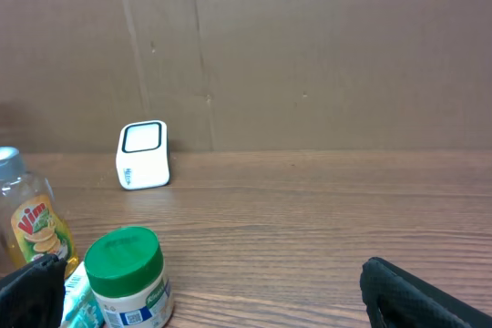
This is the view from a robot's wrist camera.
fingertip-to-bottle near (32,229) lateral offset: Left by 19.9cm.
the green-lidded white plastic jar lateral side relative to the gripper: Left.
fingertip plane to the bottle near (32,229): 17.8cm.
the green-lidded white plastic jar camera range: 25.0cm.
